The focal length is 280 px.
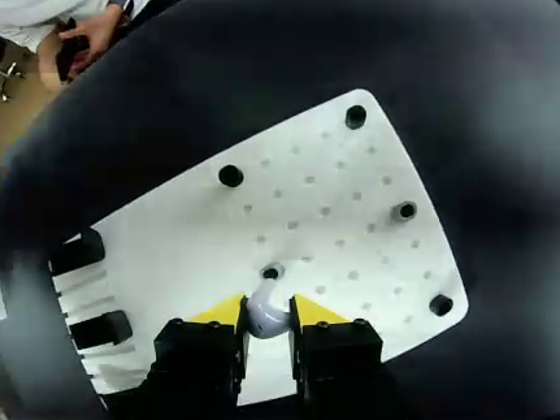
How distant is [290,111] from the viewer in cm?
16.8

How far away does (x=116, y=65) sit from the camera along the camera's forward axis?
202 millimetres

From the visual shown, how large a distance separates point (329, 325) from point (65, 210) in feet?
0.781

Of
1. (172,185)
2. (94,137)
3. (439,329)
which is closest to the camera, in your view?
(439,329)

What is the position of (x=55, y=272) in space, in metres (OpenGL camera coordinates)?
(-0.173, -0.050, -0.156)

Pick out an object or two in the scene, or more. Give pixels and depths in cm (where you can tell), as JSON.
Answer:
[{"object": "small white earbud", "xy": [264, 314], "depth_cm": 10.4}, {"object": "black peg", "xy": [272, 275]}, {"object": "board", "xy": [320, 210], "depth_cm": 15.4}]

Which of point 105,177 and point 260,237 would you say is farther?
point 105,177

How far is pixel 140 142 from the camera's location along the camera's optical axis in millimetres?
185

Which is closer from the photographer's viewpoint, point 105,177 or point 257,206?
point 257,206

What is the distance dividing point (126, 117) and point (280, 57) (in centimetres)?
13.1

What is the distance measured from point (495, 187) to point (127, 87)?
29.4 cm

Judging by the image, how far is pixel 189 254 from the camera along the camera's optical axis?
163 mm

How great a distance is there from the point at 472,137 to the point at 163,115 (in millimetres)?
220

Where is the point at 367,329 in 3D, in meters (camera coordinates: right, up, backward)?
(0.029, -0.041, -0.084)

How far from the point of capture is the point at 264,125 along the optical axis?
17.0cm

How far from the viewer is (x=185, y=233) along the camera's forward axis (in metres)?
0.165

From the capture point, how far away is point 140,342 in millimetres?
163

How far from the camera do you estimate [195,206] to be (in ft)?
0.542
